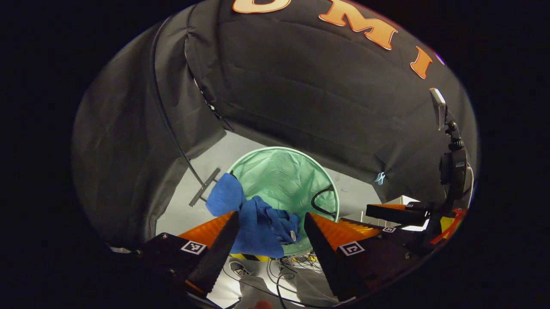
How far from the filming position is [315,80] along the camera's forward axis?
52.8cm

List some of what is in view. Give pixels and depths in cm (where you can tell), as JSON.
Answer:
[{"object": "grey bar", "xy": [205, 187], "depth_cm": 73.8}, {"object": "blue garment", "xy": [258, 223]}, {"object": "green laundry hamper", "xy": [292, 171]}]

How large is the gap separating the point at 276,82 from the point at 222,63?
1.098 feet

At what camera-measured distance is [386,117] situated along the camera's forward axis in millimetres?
552

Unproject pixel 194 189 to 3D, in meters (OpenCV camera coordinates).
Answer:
(-0.490, 0.233, 0.713)

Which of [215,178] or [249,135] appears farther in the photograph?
[249,135]

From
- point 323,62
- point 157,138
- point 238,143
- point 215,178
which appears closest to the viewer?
point 323,62

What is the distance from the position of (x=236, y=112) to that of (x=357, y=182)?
1.15 meters

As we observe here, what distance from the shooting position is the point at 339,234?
9.3 cm

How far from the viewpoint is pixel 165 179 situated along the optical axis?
685 millimetres

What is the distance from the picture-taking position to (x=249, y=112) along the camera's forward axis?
2.703 feet

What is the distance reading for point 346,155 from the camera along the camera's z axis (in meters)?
0.90

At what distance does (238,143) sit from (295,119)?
1.592ft

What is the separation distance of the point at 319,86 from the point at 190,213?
1024 millimetres

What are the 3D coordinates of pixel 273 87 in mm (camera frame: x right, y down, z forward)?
(-8, -407, 630)

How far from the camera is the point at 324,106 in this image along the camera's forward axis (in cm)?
64.2

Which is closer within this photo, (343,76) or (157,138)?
(343,76)

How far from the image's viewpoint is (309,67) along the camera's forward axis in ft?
1.54
